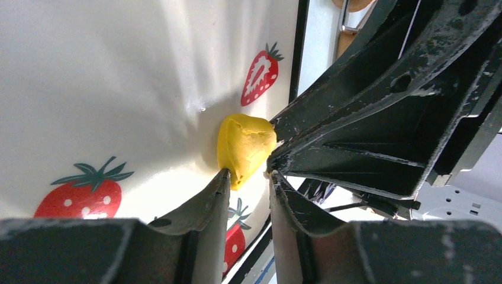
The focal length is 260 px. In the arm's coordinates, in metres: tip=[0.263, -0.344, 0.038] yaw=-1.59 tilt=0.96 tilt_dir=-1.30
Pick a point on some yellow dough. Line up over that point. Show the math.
Yellow dough: pixel (244, 145)
Spot straight below the gripper: (246, 173)
Error right in the picture ~ 0.005 m
Error up in the picture ~ 0.016 m
Picture right, in the arm's axes = (cos(yaw), sin(yaw)) = (cos(-1.59), sin(-1.59)) = (-0.019, -1.000)
Picture up, in the arm's axes = (-sin(yaw), cos(yaw)) = (1.000, -0.019)
Move = error right * picture right + error up * picture up = 0.005 * (-0.019, -1.000) + 0.016 * (1.000, -0.019) = (0.016, -0.005) m
Target = tip + move = (0.263, -0.344) + (0.016, -0.005) = (0.279, -0.349) m
Length of the move = sqrt(0.016**2 + (-0.005)**2) = 0.017 m
Lined up already (within 0.02 m)? 0.017 < 0.02, so yes
